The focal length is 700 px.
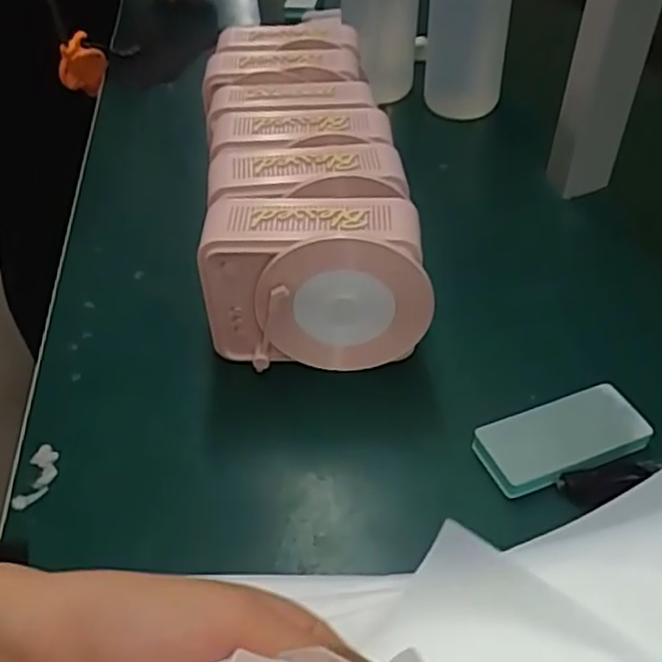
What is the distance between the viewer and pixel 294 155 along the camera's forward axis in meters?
0.448

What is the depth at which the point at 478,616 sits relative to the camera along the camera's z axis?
27.3 cm

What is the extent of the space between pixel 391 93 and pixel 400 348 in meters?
0.473

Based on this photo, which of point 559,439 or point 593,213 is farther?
point 593,213

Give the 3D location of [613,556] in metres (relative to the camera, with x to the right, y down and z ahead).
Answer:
(0.119, 0.095, 0.294)

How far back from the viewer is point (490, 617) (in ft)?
0.894

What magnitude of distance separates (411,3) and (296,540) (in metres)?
0.547

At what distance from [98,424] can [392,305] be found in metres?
0.190

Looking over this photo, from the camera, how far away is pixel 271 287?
393 mm

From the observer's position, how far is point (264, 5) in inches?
39.68

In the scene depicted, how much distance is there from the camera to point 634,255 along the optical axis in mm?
585

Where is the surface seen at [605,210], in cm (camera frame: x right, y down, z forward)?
(22.7, -10.0, 57.4)

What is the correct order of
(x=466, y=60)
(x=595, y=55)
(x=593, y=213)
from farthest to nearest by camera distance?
(x=466, y=60) → (x=593, y=213) → (x=595, y=55)

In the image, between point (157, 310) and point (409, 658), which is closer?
point (409, 658)

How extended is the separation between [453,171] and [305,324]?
0.279m

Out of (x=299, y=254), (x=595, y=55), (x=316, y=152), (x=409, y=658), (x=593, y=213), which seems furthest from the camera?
(x=593, y=213)

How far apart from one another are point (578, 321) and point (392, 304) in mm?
276

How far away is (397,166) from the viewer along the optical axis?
441mm

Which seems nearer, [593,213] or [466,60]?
[593,213]

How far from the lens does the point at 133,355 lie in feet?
1.504

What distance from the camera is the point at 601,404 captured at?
393 mm

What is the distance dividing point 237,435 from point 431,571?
17.2cm

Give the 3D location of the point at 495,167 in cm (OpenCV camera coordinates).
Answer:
(14.6, -14.5, 61.5)
